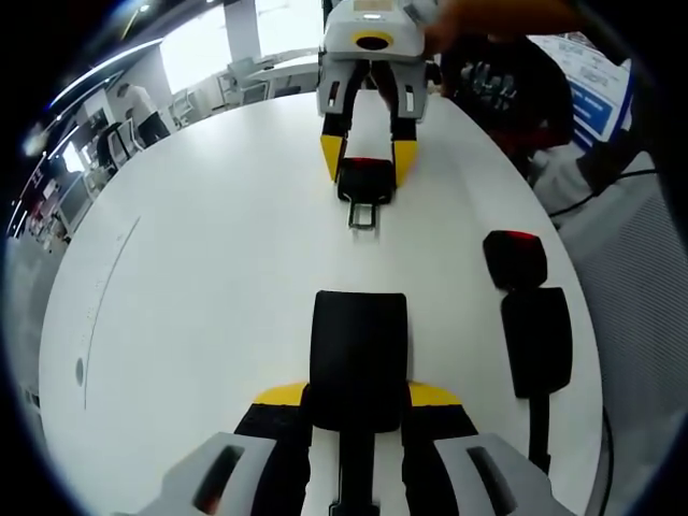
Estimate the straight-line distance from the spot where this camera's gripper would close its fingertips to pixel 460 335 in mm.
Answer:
72

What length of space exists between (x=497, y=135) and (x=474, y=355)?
0.73m

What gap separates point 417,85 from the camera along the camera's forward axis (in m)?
0.14

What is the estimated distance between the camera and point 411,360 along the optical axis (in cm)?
13.0

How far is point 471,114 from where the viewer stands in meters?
0.54

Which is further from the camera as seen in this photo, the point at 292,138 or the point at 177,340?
the point at 292,138

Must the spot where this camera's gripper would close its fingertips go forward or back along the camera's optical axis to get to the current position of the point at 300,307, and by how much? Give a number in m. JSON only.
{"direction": "forward", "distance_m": 0.033}

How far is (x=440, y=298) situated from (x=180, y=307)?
205 mm

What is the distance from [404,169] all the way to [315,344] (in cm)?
17.1

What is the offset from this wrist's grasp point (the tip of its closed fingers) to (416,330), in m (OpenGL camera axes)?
(0.036, 0.022, -0.024)

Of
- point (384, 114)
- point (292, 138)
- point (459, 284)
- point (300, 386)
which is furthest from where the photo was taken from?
point (384, 114)

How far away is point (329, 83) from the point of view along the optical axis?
5.93 inches

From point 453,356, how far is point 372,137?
0.28 meters

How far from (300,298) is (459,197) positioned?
179 mm

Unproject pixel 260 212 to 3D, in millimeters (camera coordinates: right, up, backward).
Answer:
(-88, 58, -196)

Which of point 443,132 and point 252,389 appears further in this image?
point 443,132

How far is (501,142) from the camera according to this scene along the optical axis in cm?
52.3

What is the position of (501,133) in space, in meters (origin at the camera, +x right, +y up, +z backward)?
(0.469, 0.449, -0.514)

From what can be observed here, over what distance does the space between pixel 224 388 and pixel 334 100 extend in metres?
0.25

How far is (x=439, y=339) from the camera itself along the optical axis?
13.6 centimetres

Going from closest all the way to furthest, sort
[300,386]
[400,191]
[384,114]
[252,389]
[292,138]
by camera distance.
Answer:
[300,386] < [252,389] < [400,191] < [292,138] < [384,114]

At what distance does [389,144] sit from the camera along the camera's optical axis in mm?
256

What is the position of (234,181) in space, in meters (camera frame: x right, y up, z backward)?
(-0.142, 0.109, -0.226)

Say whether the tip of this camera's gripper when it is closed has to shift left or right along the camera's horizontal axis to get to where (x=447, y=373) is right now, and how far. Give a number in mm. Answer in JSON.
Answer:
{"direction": "right", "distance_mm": 55}

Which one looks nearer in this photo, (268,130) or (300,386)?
(300,386)

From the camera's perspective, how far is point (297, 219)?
0.19m

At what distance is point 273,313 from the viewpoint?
0.15 meters
